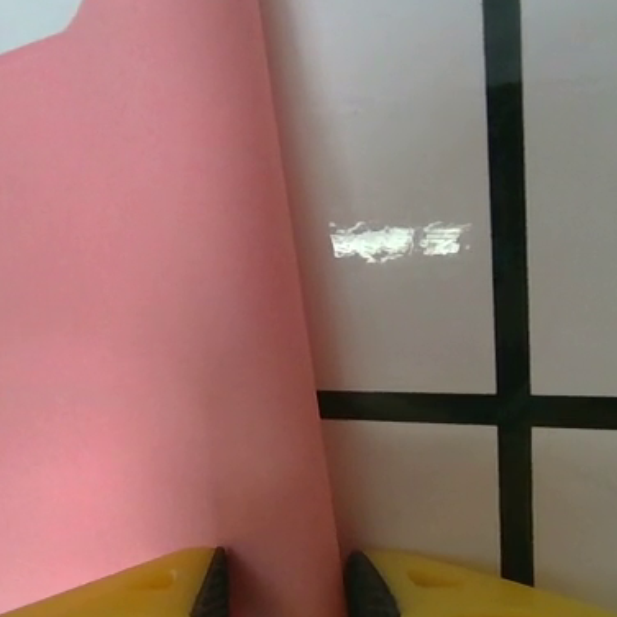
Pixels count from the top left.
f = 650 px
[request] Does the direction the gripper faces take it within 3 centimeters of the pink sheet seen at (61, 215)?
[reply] no
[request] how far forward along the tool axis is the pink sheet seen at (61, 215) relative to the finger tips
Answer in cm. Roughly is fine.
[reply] 3
